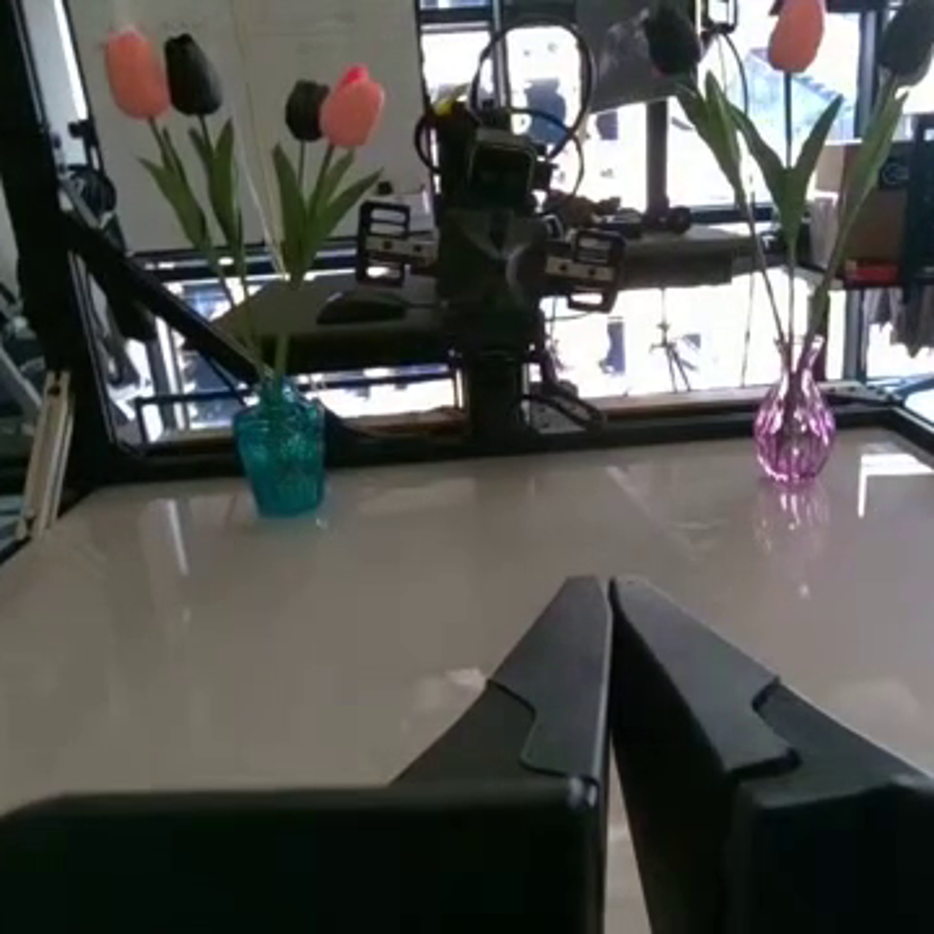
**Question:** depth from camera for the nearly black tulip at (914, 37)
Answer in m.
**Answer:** 0.527 meters

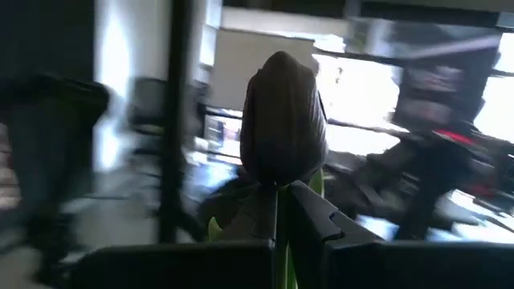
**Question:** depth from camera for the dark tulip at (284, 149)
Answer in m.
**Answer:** 0.092 meters

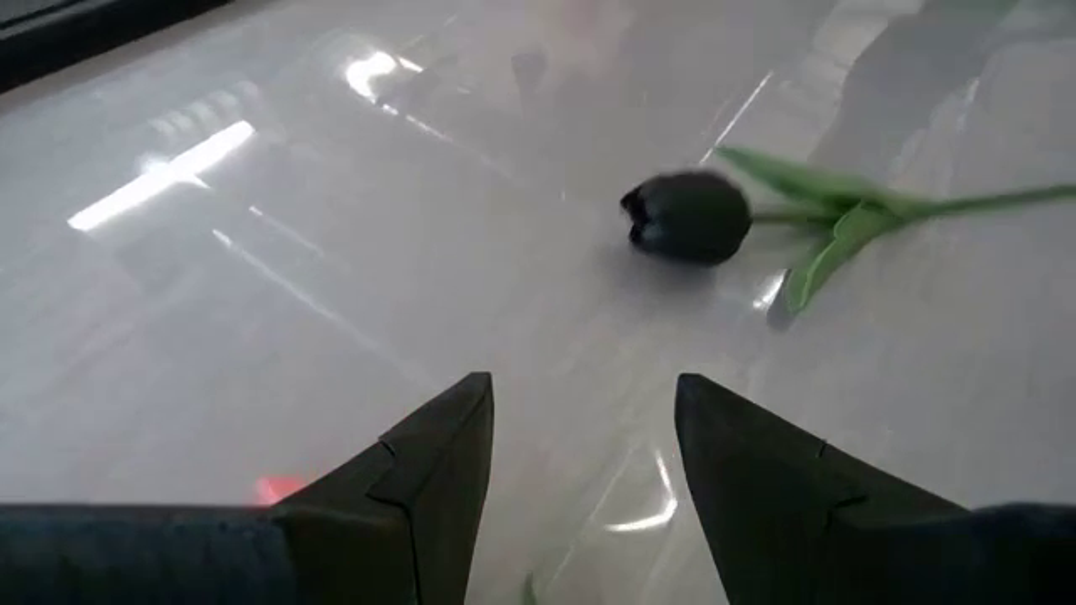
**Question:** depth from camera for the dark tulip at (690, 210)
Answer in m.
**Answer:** 0.193 meters

